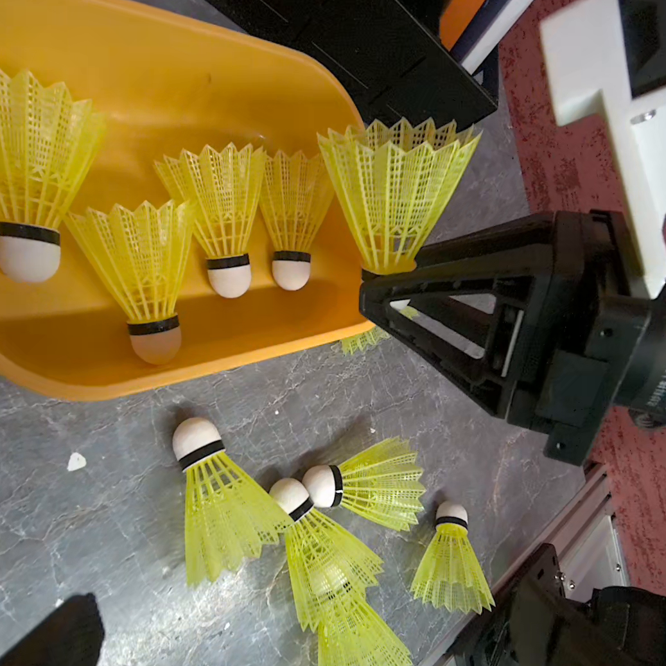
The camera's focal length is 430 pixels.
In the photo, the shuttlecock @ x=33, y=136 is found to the left of the gripper.
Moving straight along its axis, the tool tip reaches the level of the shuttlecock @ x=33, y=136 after 14 centimetres.
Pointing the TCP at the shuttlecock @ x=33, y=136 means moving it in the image up.
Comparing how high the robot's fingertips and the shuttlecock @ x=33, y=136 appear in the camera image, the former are lower.
